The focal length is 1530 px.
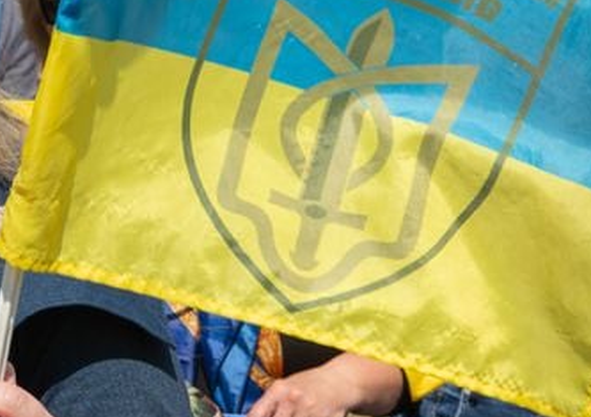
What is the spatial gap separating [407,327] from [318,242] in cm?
15

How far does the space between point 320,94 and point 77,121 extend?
12.2 inches

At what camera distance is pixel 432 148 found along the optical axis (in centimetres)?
189

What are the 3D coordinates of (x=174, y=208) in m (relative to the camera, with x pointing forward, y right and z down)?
(1.82, -0.14, 0.00)

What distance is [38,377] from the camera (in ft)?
6.03

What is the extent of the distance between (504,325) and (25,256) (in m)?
0.60

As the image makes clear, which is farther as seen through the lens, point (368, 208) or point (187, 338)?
point (187, 338)

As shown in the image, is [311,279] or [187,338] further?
[187,338]

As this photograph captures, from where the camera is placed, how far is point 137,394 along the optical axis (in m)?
1.79

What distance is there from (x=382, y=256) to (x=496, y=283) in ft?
0.47

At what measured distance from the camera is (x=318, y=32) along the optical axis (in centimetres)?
185

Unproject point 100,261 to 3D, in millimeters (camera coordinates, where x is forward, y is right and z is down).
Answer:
(1785, -229, 63)

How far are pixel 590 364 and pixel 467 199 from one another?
0.83 feet

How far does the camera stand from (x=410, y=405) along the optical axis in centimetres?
310

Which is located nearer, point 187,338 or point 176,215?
point 176,215

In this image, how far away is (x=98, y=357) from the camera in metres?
1.82

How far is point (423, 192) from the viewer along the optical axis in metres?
1.89

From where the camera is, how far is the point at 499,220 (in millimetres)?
1896

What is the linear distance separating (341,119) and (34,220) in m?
0.40

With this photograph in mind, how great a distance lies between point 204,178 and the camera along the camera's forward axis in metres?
1.83

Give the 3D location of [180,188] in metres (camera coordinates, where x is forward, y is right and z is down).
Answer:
(1.82, -0.14, -0.02)
